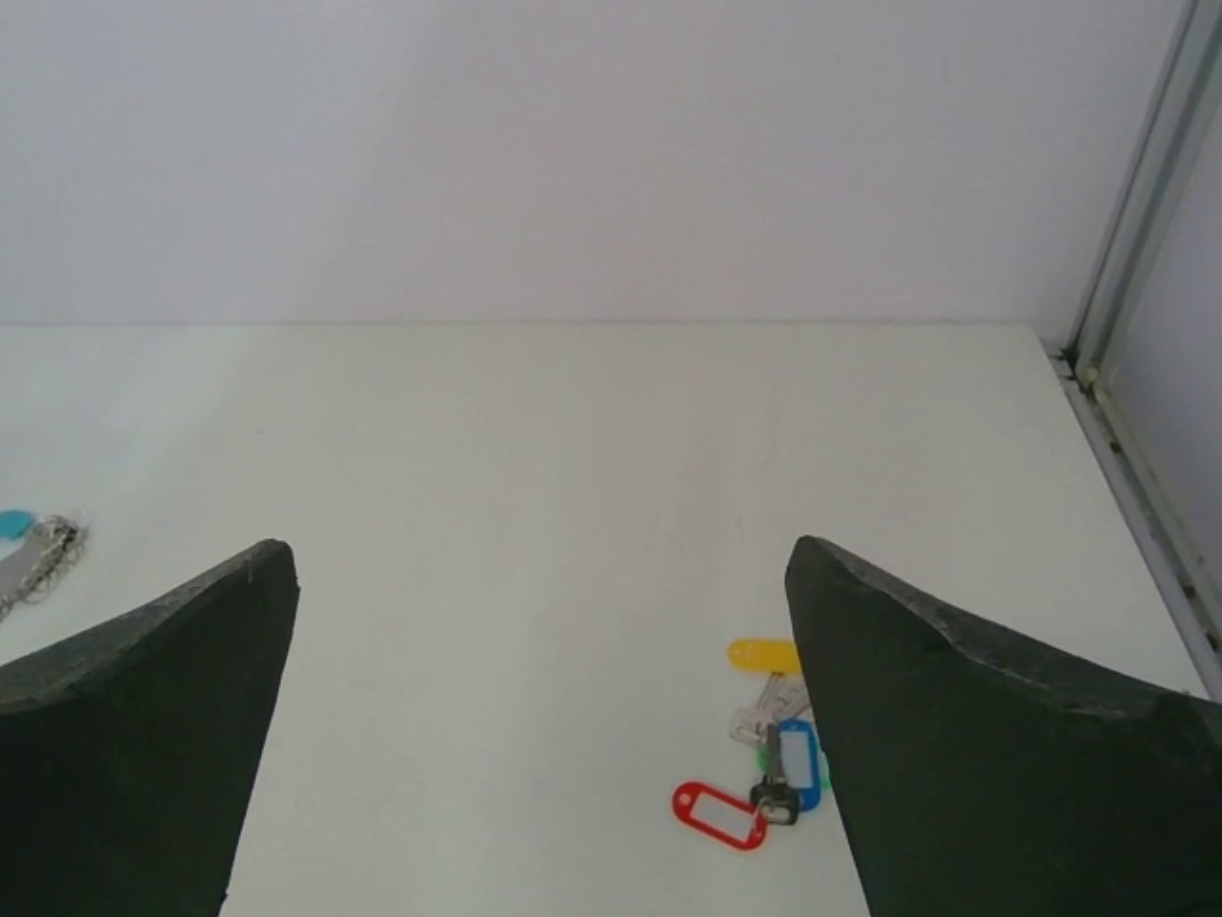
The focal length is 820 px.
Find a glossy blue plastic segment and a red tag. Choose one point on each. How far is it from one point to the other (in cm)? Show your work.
Glossy blue plastic segment: at (4, 524), depth ≈ 64.8 cm
Red tag: at (707, 810), depth ≈ 41.3 cm
Difference in the image plane ≈ 52.9 cm
Depth difference = 64.8 − 41.3 = 23.5 cm
Straight-line distance = √(difference in the image plane² + depth difference²) = √(52.9² + 23.5²) = 57.9 cm
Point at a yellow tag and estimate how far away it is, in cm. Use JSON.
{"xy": [770, 658], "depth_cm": 47.7}
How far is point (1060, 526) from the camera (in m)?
0.528
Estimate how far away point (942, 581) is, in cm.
50.6
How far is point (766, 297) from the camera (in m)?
0.735
